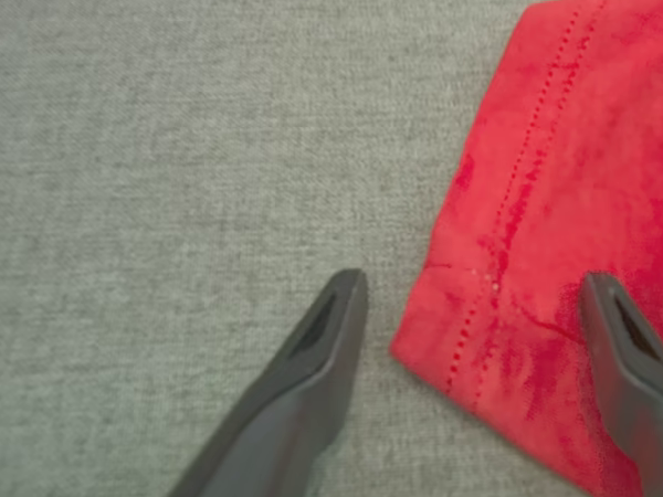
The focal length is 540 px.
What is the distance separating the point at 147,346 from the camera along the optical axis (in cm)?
10.4

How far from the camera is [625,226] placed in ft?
0.314

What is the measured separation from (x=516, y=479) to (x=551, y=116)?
76 millimetres

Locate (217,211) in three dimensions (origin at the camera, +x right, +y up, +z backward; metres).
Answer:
(-0.022, 0.008, -0.117)

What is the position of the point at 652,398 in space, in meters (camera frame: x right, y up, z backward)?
(0.044, -0.021, -0.067)

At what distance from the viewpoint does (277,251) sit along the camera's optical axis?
0.362 feet

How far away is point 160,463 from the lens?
0.306 ft

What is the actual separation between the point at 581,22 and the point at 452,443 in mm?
101

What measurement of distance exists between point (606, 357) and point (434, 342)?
1.14 inches

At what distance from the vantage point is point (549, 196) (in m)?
0.104

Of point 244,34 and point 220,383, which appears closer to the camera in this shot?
point 220,383

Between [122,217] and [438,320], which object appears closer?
[438,320]

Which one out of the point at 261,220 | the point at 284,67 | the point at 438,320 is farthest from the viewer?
the point at 284,67

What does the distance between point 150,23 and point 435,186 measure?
0.091 metres

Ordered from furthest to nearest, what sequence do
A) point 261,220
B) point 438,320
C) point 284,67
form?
point 284,67
point 261,220
point 438,320

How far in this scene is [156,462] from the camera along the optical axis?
0.093 meters

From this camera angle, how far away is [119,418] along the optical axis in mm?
98

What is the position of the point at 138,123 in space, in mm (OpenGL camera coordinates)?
(-42, 28, -133)

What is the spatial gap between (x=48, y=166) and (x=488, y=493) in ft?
0.368

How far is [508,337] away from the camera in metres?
0.091

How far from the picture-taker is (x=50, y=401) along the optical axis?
10.1 cm

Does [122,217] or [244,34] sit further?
[244,34]

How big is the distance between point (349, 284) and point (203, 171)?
4.6 cm
